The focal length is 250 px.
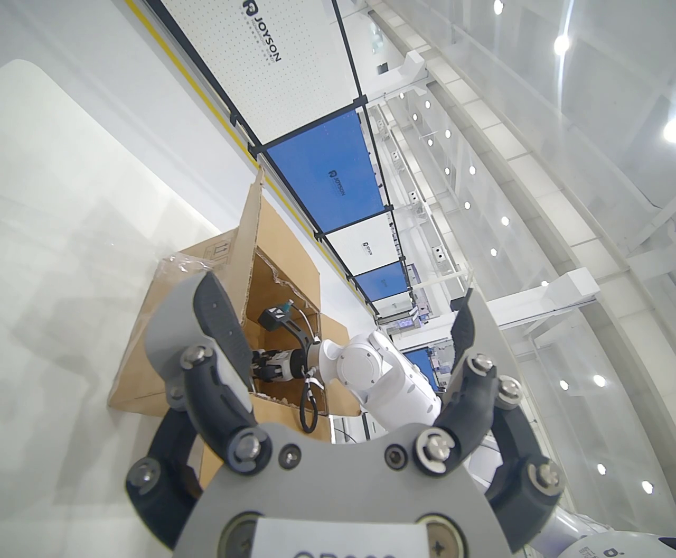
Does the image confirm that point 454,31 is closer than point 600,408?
No

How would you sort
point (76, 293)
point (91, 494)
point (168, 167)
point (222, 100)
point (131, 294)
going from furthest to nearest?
point (222, 100)
point (168, 167)
point (131, 294)
point (76, 293)
point (91, 494)

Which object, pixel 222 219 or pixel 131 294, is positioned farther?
pixel 222 219

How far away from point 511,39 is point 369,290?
4.938m

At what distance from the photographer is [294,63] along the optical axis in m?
1.815

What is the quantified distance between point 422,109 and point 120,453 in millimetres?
8228

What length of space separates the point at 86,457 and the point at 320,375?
306mm

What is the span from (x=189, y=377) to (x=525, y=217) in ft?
20.244

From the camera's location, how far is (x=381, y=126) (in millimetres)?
6736

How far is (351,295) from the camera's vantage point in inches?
174.05

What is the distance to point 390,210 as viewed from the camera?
332.5 centimetres

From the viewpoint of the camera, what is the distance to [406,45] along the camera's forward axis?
233.60 inches

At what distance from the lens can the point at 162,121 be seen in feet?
4.464

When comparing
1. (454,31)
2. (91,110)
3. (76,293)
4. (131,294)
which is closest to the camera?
(76,293)

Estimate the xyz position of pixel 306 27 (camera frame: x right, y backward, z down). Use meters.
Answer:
(-0.262, -1.638, -1.736)

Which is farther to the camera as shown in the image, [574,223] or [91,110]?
[574,223]

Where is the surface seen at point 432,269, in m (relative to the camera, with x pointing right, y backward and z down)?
(2.241, -6.399, -0.242)

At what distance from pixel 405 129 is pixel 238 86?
20.864 ft

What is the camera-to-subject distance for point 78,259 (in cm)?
30.1

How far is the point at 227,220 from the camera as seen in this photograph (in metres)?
1.708

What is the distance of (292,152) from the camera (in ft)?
7.941

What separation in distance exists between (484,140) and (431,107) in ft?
6.695

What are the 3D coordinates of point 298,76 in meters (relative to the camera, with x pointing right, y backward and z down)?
(-0.358, -1.887, -1.570)
